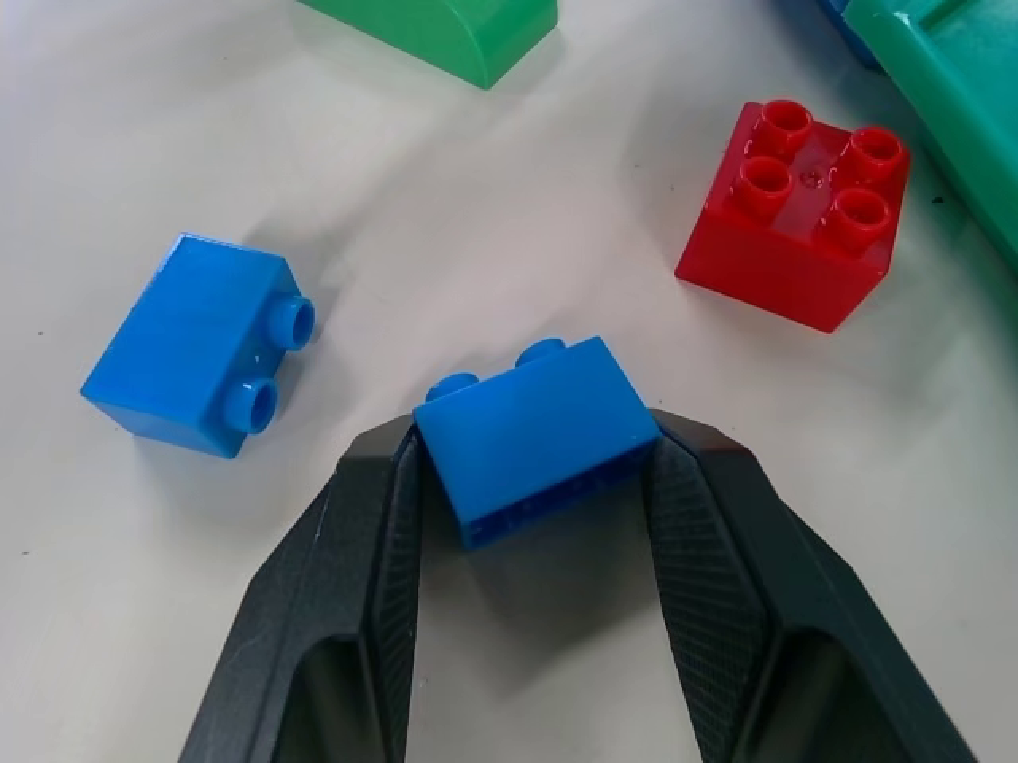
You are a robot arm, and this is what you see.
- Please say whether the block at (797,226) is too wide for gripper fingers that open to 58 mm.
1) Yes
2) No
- 2
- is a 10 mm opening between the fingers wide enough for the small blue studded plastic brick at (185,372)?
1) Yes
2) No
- 2
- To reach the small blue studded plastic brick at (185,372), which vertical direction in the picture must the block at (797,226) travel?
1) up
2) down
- 2
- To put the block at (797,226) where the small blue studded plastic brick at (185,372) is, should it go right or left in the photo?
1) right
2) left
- 2
